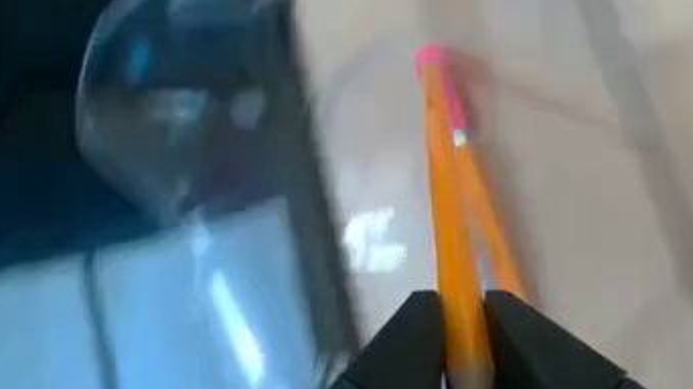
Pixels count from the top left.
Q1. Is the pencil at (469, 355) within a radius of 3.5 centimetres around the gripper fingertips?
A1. yes

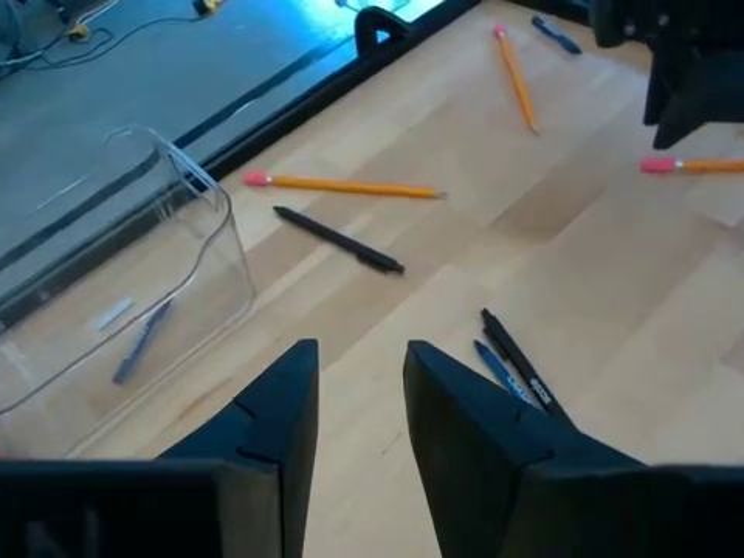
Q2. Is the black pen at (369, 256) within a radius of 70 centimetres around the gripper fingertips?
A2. yes

